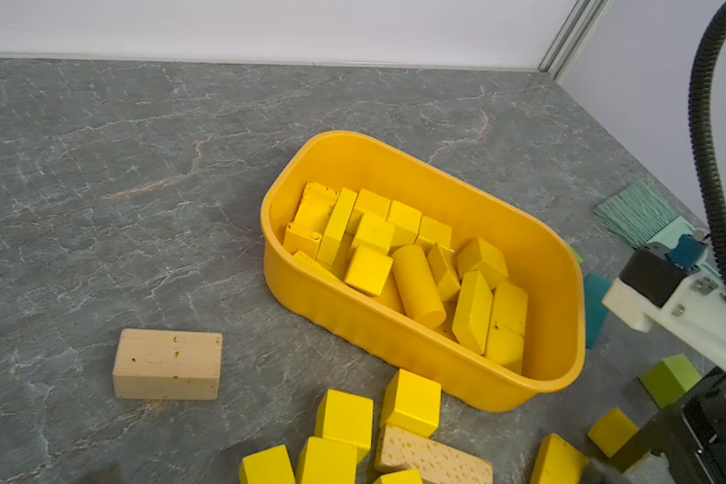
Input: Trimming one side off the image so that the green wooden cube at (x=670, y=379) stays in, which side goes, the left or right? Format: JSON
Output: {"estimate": "left"}
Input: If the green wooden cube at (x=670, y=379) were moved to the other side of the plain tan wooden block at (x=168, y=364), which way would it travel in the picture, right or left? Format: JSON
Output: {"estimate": "left"}
